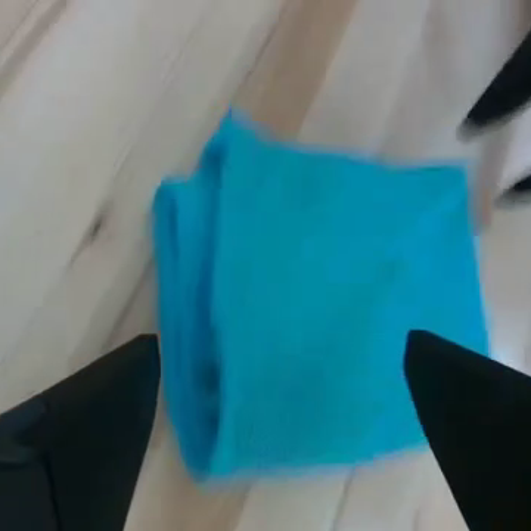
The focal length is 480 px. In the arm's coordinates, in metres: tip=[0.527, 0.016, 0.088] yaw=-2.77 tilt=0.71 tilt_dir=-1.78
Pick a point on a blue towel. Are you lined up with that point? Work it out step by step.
Blue towel: at (314, 242)
Spot straight below the gripper: (177, 364)
Error right in the image: about 0.057 m
Error up in the image: about 0.051 m
Image right, in the arm's axes = (cos(yaw), sin(yaw)) = (cos(-2.77), sin(-2.77)) = (-0.932, -0.363)
Image up, in the arm's axes = (-sin(yaw), cos(yaw)) = (0.363, -0.932)
Move = error right * image right + error up * image up = 0.057 * (-0.932, -0.363) + 0.051 * (0.363, -0.932) = (-0.035, -0.068) m
Target = tip + move = (0.527, 0.016) + (-0.035, -0.068) = (0.492, -0.052) m
Length of the move = sqrt((-0.035)^2 + (-0.068)^2) = 0.076 m
Lined up (within 0.02 m)? 0.076 >= 0.02, so no
